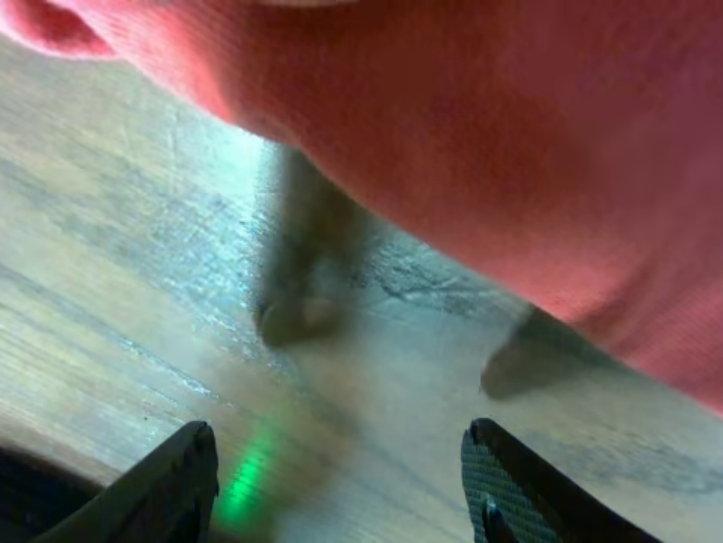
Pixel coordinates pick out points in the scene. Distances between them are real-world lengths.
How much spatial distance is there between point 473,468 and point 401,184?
55 mm

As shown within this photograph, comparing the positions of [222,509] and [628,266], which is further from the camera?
[222,509]

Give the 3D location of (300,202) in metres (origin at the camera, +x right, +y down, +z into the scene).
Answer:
(-0.010, -0.011, 0.080)

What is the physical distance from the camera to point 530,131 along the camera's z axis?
0.206 ft

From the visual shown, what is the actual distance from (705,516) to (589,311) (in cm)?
7.6

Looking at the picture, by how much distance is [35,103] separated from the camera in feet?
0.256

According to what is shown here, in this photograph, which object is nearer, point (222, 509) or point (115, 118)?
point (115, 118)

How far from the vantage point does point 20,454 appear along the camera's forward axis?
0.197 meters

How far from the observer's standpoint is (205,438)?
0.288 feet

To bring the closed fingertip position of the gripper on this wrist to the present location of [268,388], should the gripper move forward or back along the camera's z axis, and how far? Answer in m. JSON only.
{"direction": "forward", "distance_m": 0.024}

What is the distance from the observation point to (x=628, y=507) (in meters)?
0.118

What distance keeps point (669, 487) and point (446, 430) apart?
4.9 centimetres

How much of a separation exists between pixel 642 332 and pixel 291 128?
62 mm

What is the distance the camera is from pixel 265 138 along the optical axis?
6.9 cm

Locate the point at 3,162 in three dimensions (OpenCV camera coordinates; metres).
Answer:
(-0.067, -0.021, 0.088)

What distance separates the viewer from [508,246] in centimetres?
7.1

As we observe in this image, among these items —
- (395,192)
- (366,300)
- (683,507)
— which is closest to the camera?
(395,192)

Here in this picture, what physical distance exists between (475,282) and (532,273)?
1.2 centimetres

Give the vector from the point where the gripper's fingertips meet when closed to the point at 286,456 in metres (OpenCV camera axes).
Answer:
(-0.017, 0.020, 0.046)

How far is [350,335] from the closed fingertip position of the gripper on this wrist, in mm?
22

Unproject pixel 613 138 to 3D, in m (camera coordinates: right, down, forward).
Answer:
(0.031, -0.017, 0.062)

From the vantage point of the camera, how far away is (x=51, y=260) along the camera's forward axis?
0.343ft

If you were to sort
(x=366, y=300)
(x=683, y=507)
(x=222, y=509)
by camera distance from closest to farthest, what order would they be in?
(x=366, y=300), (x=683, y=507), (x=222, y=509)

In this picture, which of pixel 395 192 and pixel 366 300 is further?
pixel 366 300

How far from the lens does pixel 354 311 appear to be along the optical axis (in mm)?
94

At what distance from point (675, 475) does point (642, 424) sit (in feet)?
0.065

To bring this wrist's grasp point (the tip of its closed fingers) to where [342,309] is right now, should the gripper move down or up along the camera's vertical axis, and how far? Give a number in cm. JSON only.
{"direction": "up", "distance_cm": 2.7}
